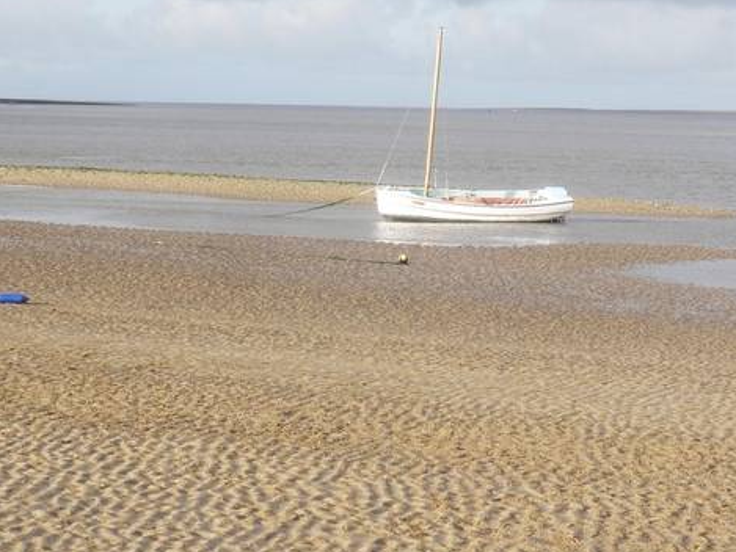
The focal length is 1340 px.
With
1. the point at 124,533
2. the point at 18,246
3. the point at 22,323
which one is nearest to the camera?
the point at 124,533

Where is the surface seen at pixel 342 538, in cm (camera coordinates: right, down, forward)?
(-20, 215, 1093)

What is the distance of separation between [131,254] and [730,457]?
20341 mm

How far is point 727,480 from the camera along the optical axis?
518 inches

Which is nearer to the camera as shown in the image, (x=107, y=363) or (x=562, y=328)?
(x=107, y=363)

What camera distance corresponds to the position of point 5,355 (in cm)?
1804

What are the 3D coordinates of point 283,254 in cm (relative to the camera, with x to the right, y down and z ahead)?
(-214, -54, 3380)

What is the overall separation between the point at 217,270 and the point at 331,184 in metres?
35.5

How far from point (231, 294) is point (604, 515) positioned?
15273mm

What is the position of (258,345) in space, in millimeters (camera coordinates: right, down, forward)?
(-1661, 1056, 20260)

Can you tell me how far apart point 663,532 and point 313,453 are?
12.3 ft

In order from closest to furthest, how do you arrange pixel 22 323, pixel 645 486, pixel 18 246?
pixel 645 486 → pixel 22 323 → pixel 18 246

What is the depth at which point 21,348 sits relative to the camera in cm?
1860

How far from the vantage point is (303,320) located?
23308 millimetres

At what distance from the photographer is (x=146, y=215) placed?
4554 centimetres

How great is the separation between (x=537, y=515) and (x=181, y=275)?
58.5 feet

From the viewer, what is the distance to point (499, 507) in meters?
11.9

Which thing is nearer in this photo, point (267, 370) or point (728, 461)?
point (728, 461)

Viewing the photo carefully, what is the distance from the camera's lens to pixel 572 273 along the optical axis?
3224 centimetres

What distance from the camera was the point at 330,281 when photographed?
28.8 meters

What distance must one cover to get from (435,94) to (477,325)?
30.9 metres

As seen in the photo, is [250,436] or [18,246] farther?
[18,246]

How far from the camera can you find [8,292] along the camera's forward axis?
25009 mm
